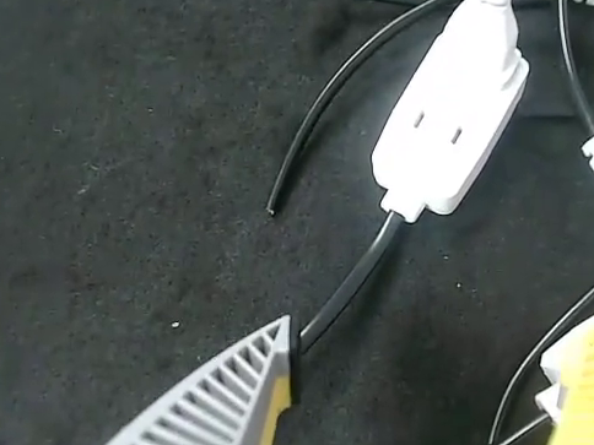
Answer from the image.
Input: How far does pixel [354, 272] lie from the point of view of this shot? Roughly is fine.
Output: about 0.17 meters
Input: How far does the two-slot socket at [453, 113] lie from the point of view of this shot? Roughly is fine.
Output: about 0.16 meters
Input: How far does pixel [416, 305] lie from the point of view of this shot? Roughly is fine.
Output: about 0.17 meters
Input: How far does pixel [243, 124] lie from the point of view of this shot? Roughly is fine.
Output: about 0.20 meters
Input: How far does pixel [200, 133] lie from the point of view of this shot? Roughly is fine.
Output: about 0.20 meters
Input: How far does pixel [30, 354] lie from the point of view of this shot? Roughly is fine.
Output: about 0.19 meters
